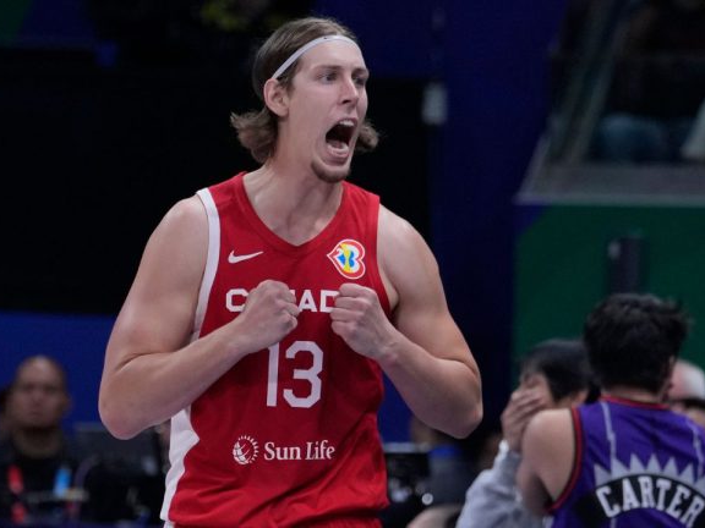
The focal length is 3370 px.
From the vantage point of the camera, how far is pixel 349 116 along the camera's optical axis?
7.72 m

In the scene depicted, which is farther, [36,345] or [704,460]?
[36,345]

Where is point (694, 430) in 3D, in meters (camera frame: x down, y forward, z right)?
(0.46, 9.36, 0.95)

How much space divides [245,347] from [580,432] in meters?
2.13

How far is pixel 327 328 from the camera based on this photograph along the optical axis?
7.69m

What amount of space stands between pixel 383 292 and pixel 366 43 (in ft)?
40.9

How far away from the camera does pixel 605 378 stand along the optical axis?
31.0 feet

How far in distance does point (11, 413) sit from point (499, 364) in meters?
3.75

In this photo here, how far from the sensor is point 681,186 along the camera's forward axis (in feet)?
59.8

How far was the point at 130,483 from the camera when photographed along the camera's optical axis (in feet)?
49.8

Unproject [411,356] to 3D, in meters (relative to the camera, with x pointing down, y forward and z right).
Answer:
(0.21, 7.50, 0.13)

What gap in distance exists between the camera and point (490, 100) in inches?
779

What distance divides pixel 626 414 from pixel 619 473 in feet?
0.72

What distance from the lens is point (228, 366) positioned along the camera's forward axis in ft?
24.0

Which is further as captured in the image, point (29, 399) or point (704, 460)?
point (29, 399)

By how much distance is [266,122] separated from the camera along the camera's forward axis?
815 centimetres

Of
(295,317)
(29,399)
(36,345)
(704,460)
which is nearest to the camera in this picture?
(295,317)

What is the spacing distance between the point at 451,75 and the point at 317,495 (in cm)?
1235

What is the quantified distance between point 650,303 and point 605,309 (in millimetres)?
132

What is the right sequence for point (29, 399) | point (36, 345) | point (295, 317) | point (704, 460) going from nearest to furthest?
point (295, 317), point (704, 460), point (29, 399), point (36, 345)

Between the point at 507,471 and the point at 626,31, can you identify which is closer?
the point at 507,471

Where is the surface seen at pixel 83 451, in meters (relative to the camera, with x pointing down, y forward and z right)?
(0.92, 16.54, -1.32)

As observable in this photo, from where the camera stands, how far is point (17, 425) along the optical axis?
57.1ft
